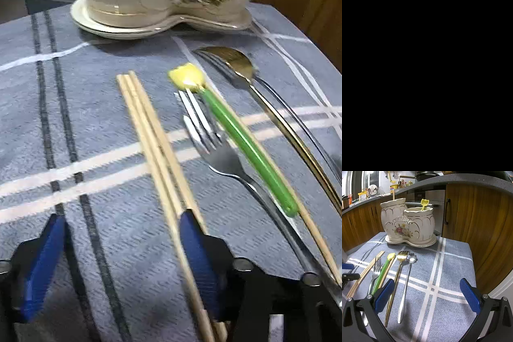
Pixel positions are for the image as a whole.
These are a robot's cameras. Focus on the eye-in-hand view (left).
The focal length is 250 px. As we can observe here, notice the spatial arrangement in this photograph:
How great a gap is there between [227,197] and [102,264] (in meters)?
0.080

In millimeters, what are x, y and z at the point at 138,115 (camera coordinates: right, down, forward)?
(-21, -37, 164)

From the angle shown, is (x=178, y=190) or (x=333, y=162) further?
(x=333, y=162)

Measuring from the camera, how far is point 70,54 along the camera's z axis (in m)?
0.183

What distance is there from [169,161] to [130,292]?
7.9cm

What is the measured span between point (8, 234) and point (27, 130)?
7.0 centimetres

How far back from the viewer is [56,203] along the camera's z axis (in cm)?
12.6

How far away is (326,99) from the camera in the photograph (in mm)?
219

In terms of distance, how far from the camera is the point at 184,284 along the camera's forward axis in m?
0.121

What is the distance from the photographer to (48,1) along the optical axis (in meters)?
0.474

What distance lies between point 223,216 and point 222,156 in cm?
3.9

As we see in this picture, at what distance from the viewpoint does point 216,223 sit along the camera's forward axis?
0.140m

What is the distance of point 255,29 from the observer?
10.05 inches

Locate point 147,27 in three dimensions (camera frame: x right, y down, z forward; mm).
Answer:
(-15, -117, 182)

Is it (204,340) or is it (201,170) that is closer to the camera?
(204,340)

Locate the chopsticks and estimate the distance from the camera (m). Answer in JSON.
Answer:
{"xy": [162, 168], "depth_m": 0.149}

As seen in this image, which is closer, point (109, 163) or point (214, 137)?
point (109, 163)

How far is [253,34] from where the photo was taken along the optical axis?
0.248 m

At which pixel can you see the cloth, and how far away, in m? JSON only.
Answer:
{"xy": [8, 139], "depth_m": 0.137}
